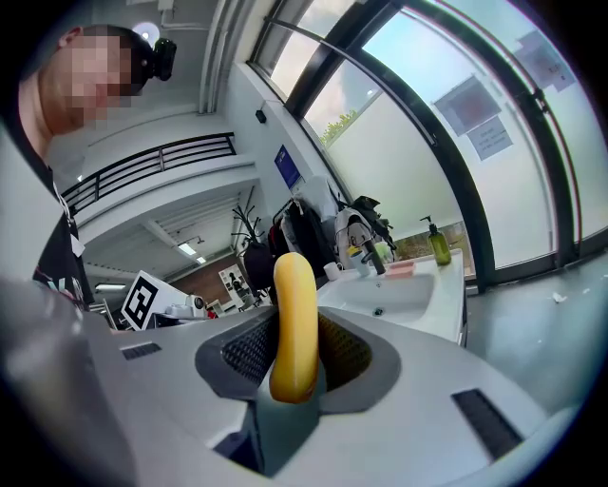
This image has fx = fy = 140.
The camera is separated from the surface at x=208, y=155 by 2.1 m.
The camera is separated from the surface at x=232, y=134 by 2.4 m.
The camera is separated from the surface at x=417, y=143 by 0.8 m.
